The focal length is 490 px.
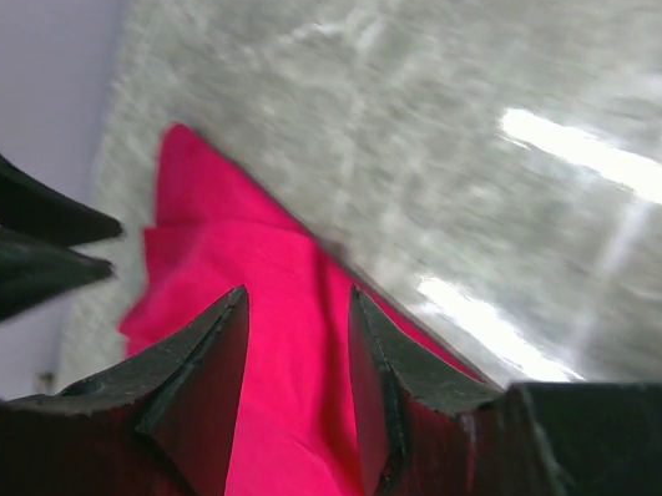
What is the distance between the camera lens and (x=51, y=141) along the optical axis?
50.9 cm

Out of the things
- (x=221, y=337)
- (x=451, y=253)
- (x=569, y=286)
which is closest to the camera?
(x=221, y=337)

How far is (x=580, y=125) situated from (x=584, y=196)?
2.4cm

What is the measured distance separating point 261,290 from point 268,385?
0.05m

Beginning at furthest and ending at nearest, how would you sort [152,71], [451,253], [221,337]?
[152,71]
[451,253]
[221,337]

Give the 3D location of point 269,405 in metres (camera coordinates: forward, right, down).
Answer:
(0.257, -0.032, 0.083)

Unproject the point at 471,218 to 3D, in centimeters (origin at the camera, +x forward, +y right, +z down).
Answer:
(19.6, 5.6, -1.2)

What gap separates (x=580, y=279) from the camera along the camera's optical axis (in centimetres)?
16.7

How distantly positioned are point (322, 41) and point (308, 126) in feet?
0.15

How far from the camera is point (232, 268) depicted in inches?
11.61

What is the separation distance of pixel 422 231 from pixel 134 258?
30.8cm

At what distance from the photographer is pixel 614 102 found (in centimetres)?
15.9

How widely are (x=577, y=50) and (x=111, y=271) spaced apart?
0.895ft

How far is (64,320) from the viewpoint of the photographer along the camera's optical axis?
63.7 cm

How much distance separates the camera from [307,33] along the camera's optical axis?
10.45 inches

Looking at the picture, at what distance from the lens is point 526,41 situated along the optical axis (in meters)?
0.18

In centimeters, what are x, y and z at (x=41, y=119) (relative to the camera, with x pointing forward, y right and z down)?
(49.2, -30.0, -13.4)

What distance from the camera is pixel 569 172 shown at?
0.557ft

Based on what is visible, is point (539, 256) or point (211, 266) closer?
point (539, 256)

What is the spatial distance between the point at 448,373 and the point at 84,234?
0.32 m

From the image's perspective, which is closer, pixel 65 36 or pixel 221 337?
pixel 221 337

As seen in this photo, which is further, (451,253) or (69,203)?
(69,203)

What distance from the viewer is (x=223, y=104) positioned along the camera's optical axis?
326 mm
